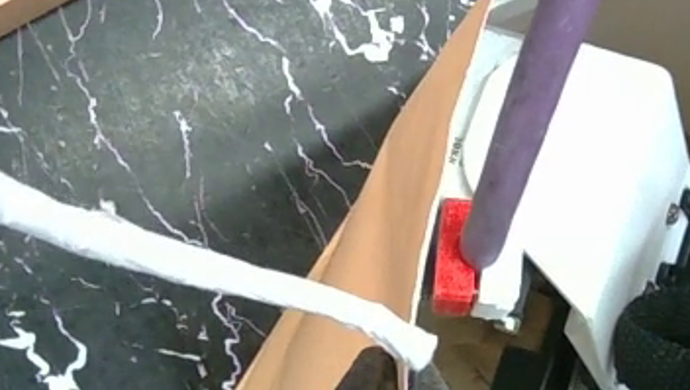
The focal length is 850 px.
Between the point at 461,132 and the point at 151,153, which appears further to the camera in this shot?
the point at 151,153

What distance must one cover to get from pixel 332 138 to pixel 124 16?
97 millimetres

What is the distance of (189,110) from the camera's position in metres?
0.359

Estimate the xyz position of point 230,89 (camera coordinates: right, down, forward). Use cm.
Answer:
(-4.7, -4.4, 36.3)

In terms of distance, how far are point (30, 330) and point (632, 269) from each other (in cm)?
25.4

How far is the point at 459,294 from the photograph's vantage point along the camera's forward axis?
0.477ft

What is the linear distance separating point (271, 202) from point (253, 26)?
74 mm

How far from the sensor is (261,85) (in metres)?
0.366

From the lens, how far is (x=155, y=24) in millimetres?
356

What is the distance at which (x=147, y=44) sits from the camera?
355 mm

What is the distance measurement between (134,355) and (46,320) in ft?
0.122

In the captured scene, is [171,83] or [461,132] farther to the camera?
[171,83]

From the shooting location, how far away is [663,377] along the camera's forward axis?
177 mm

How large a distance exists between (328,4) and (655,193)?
0.742ft

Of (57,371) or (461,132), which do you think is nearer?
(461,132)

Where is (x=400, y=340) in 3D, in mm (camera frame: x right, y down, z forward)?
(8, 21, 124)

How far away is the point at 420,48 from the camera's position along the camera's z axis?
15.10 inches

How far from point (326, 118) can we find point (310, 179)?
1.07 inches

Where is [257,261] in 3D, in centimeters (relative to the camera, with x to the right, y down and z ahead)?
(-3.6, 2.9, 36.4)

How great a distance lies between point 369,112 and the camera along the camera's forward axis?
1.238 ft

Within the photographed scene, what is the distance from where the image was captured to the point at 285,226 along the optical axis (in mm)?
368
